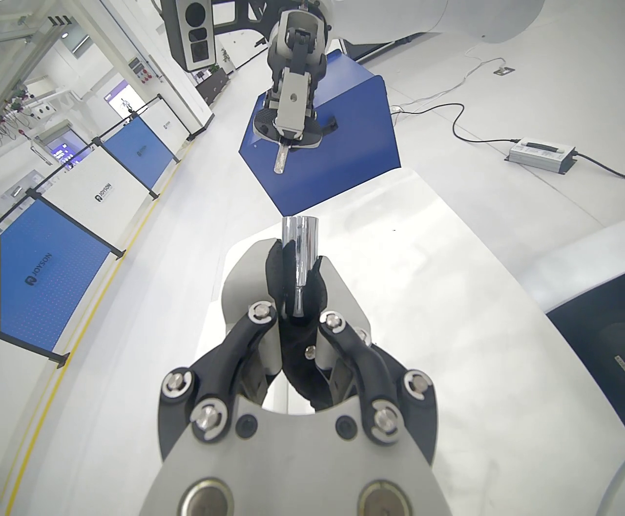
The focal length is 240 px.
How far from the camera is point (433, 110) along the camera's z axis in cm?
183.8

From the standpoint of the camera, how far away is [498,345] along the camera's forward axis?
30.0cm

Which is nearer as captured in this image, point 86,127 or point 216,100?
point 86,127

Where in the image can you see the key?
[280, 158]

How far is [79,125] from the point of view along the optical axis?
4342mm

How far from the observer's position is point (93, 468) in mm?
1206

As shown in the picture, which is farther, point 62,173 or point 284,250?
point 62,173

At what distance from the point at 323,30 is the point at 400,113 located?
235.9 centimetres

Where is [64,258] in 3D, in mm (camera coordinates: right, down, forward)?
(-2670, -39, 2499)

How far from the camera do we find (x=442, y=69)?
7.223ft

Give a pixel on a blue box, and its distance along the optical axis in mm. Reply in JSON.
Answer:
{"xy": [341, 120], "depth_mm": 597}

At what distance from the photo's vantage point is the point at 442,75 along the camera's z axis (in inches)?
82.91

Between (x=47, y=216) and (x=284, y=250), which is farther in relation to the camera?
(x=47, y=216)

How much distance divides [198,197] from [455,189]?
2.866 meters

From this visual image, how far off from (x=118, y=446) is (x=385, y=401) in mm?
1867

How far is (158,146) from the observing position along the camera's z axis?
4.583m

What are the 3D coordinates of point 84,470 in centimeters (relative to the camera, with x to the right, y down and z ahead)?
(-129.2, 125.1, 122.8)

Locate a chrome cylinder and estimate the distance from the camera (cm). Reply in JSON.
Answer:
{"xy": [301, 254], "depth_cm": 12.3}

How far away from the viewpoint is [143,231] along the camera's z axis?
334.5 cm

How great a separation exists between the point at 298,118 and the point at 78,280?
3.501m
